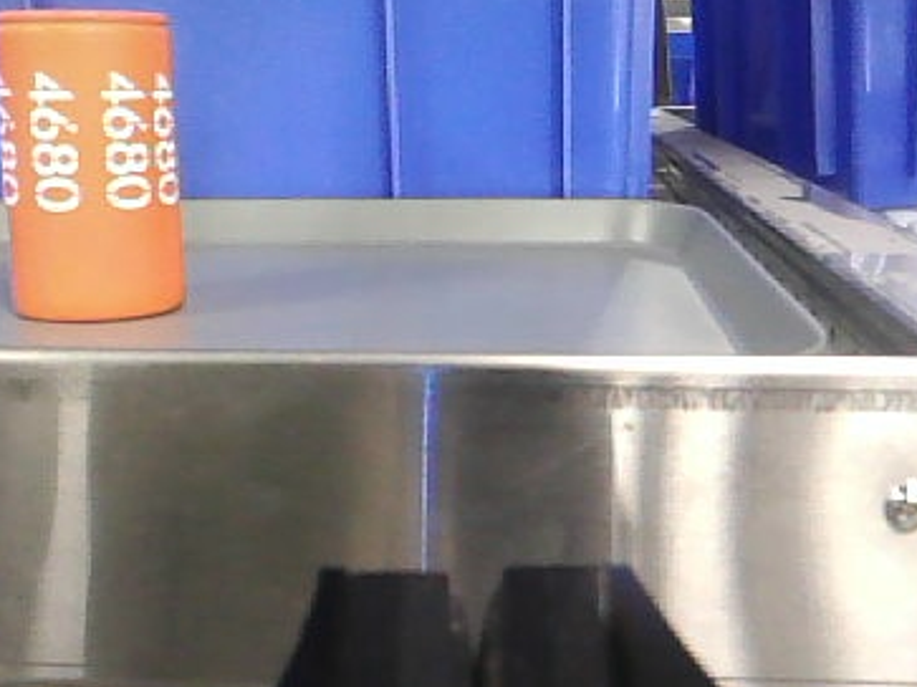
Operator: Work out how far the orange capacitor is from the camera's viewpoint.
A: 0.156 metres B: 0.327 metres
Robot: B
Operator: How far does the orange capacitor sit to either side of the jaws?
A: left 0.096 metres B: right 0.096 metres
Robot: A
